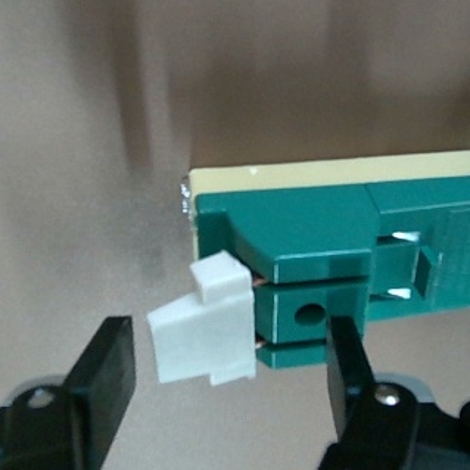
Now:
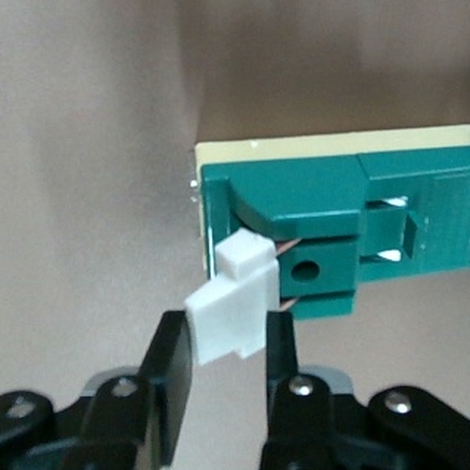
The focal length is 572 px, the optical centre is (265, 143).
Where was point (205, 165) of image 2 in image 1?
[200, 195]
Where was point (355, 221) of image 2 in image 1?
[366, 261]
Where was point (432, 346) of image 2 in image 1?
[441, 383]
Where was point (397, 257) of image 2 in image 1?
[407, 294]
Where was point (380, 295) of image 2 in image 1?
[388, 331]
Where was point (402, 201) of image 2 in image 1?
[415, 235]
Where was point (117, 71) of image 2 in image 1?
[102, 93]
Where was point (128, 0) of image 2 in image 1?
[115, 15]
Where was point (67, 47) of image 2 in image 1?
[47, 67]
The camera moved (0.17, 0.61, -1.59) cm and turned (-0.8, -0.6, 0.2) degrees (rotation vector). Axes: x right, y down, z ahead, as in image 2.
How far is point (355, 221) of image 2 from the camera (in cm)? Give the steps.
Match in image 1: (366, 261)
Lens distortion: small
Corrected for the turn = (366, 261) rotated by (0.8, 0.6, -0.2) degrees = (372, 253)
Parallax in y = 253 − 221 = 32 px
Pixels from centre = 253 − 143 = 110 px
Depth = (focal length × move down − pixels from centre × move ahead) / parallax = (572 × 0.61 − 110 × (-1.59)) / 32 = (348.92 − (-174.9)) / 32 = 523.82 / 32 = 16.4 cm
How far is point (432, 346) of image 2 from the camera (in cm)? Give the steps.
Match in image 1: (441, 383)
Lens distortion: small
Corrected for the turn = (441, 383) rotated by (0.8, 0.6, -0.2) degrees = (447, 374)
Parallax in y = 374 − 346 = 28 px
Pixels from centre = 374 − 143 = 231 px
Depth = (focal length × move down − pixels from centre × move ahead) / parallax = (572 × 0.61 − 231 × (-1.59)) / 28 = (348.92 − (-367.29)) / 28 = 716.21 / 28 = 25.6 cm
